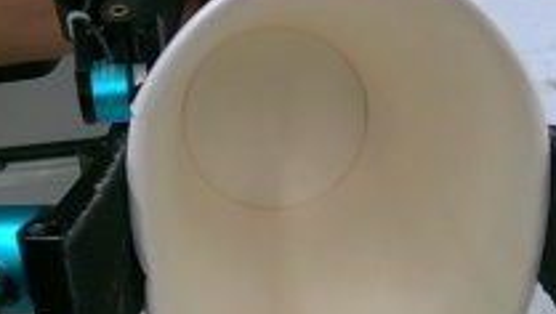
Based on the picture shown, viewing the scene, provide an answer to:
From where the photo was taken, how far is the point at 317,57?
17.0 cm

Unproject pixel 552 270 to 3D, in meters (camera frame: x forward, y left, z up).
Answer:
(0.100, -0.049, -0.020)

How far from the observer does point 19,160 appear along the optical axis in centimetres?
163.5

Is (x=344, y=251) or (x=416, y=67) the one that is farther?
(x=344, y=251)

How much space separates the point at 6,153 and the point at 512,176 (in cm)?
173.7

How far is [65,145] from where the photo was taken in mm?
1656

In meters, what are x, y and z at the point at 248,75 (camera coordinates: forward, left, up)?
(0.172, 0.008, 0.024)

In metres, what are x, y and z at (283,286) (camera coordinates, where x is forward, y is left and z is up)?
(0.151, -0.001, -0.034)

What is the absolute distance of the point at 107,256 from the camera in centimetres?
8.5

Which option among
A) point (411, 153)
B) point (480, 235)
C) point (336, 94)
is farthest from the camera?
point (336, 94)

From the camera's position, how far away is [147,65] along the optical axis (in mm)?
160

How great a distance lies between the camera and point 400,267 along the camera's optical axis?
0.145m

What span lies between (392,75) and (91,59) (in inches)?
3.22

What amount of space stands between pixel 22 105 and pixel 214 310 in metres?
1.946

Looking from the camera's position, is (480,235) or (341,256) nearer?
(480,235)

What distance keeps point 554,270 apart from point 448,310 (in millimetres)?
30

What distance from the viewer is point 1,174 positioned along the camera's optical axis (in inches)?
62.55

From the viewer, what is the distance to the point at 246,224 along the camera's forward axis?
171 millimetres

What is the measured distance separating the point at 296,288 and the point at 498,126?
69 mm

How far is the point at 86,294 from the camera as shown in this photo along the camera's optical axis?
79 mm

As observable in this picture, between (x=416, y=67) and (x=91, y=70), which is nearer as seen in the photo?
(x=416, y=67)

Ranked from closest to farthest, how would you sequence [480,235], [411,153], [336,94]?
[480,235]
[411,153]
[336,94]
